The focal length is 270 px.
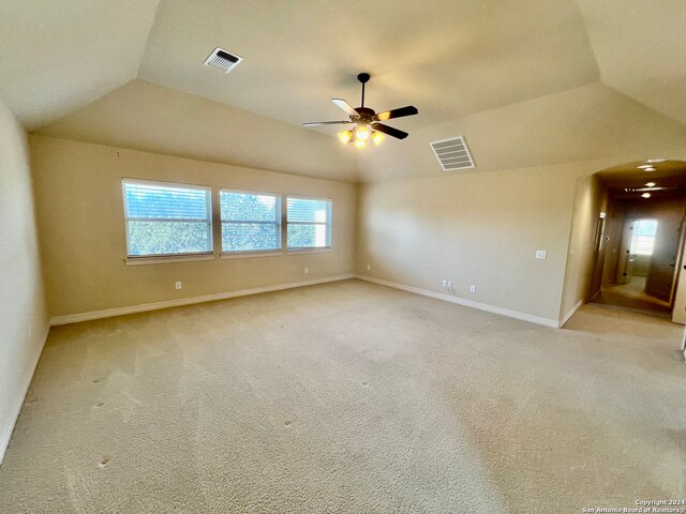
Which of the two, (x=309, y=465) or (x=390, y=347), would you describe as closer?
(x=309, y=465)

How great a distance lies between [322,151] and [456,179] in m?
2.63

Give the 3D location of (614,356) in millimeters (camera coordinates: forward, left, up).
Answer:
(3258, -3253, -1187)

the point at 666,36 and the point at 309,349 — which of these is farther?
the point at 309,349

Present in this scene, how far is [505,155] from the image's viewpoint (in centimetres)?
424

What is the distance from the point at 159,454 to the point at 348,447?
3.95ft

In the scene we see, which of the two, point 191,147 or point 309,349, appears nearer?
point 309,349

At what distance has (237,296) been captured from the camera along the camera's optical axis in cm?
528

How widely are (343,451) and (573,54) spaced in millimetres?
3710

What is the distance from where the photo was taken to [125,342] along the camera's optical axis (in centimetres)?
325

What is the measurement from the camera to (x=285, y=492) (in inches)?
58.8

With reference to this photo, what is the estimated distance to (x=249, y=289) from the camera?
215 inches

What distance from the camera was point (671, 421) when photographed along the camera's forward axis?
84.9 inches

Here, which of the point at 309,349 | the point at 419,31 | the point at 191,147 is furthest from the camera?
the point at 191,147

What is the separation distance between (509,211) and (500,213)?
0.49ft

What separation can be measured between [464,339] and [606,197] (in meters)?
5.53

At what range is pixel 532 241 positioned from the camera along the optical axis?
14.3ft

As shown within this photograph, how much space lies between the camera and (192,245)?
4.73m

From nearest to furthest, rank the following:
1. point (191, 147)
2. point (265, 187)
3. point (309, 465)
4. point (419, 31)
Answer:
point (309, 465) < point (419, 31) < point (191, 147) < point (265, 187)

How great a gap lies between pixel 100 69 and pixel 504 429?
461 cm

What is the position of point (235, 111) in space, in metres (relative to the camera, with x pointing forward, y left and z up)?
(3.93, 1.55, 2.10)

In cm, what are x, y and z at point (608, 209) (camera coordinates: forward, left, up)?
(654, -638, 115)

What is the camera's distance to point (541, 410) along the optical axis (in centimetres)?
224
